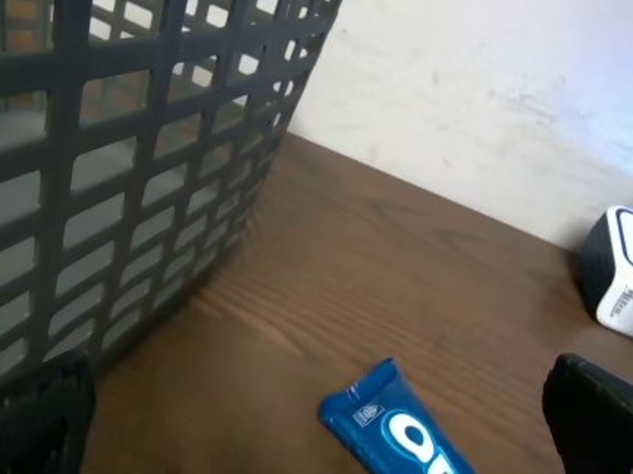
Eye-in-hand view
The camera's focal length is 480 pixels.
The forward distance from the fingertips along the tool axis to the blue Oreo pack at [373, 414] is 123 mm.
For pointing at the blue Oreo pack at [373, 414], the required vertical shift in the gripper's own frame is down.
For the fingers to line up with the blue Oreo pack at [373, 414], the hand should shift 34 mm right.
